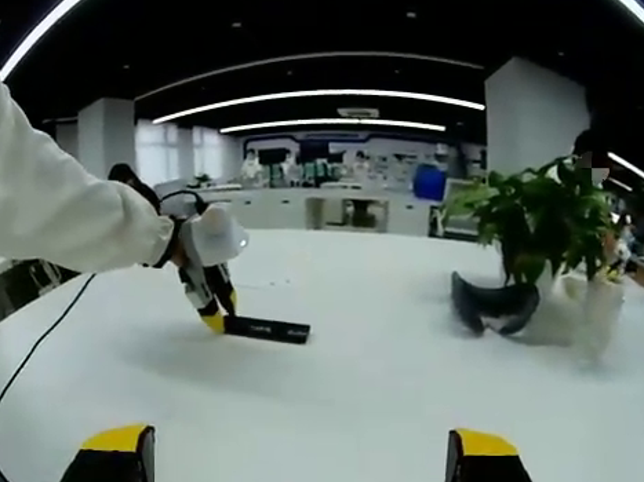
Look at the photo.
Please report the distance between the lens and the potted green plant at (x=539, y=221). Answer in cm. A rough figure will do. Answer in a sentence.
The range from the camera to the potted green plant at (x=539, y=221) is 39 cm.

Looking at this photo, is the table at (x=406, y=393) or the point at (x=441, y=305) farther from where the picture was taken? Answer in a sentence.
For the table at (x=406, y=393) versus the point at (x=441, y=305), the deeper object is the point at (x=441, y=305).

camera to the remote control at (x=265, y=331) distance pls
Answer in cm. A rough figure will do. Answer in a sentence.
From where the picture was taken, the remote control at (x=265, y=331) is about 42 cm away.

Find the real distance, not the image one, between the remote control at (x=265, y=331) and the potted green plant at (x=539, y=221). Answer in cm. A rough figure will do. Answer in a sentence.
The estimated distance from the potted green plant at (x=539, y=221) to the remote control at (x=265, y=331) is 49 cm.

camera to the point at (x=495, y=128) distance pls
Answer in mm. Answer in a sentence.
The depth of the point at (x=495, y=128) is 2519 mm.

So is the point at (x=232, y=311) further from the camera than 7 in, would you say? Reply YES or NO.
YES

